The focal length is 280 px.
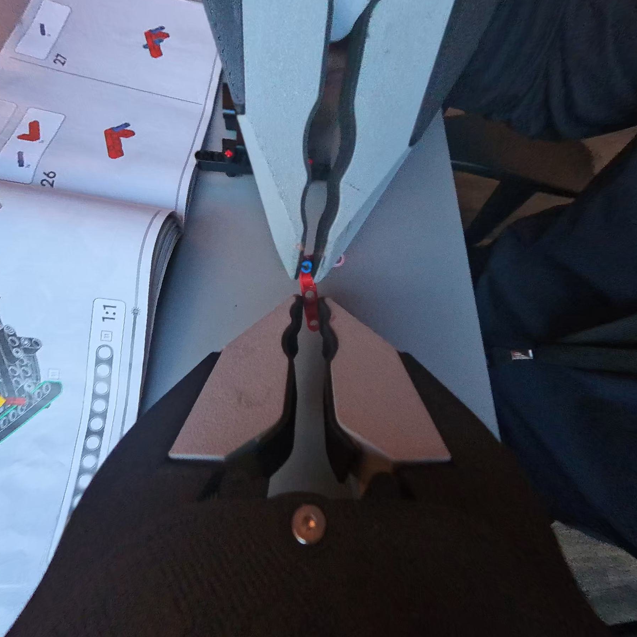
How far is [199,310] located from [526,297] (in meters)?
0.266

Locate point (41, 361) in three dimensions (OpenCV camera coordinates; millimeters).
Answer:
(-123, 19, 123)

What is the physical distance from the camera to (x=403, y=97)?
98 mm

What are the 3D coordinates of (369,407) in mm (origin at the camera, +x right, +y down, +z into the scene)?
(13, 24, 76)

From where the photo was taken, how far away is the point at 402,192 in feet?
0.702

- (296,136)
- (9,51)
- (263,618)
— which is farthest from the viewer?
(9,51)

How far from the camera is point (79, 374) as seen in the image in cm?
12.5

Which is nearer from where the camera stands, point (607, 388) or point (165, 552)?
point (165, 552)

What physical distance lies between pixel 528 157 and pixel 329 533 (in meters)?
0.477

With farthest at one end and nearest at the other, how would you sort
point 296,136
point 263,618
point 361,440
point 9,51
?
1. point 9,51
2. point 296,136
3. point 361,440
4. point 263,618

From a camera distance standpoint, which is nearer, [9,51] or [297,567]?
[297,567]

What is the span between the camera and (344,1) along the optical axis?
10.4 cm

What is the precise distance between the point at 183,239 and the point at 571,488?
1.100 feet

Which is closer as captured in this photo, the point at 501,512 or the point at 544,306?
the point at 501,512

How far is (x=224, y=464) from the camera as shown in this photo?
62mm

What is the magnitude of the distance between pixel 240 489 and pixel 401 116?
122 millimetres

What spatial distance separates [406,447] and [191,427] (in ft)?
0.172

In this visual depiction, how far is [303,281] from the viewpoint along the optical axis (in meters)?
0.136

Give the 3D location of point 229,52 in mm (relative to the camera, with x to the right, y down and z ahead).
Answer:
(-27, -79, 86)

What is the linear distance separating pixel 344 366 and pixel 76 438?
127 mm

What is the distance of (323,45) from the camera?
8.9 centimetres

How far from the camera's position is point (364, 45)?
0.295 ft

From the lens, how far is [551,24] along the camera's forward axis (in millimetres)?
234
